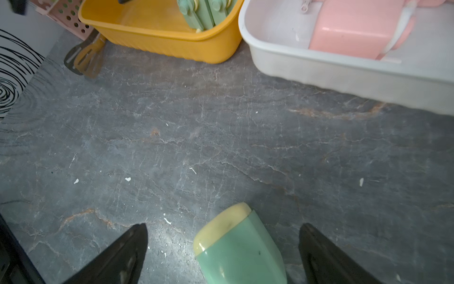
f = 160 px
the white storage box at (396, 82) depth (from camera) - 148 mm.
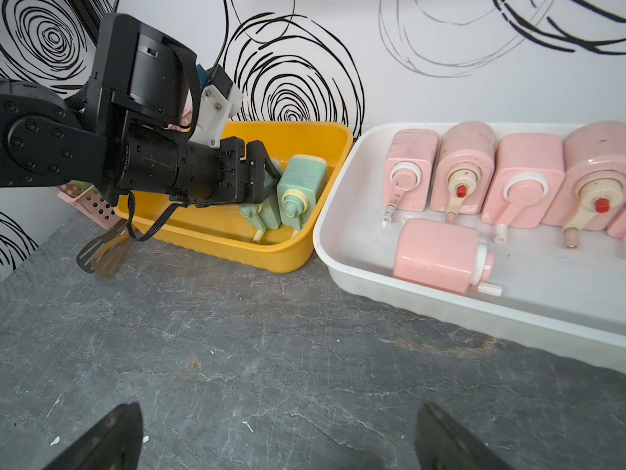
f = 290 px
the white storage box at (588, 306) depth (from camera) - 269 mm.
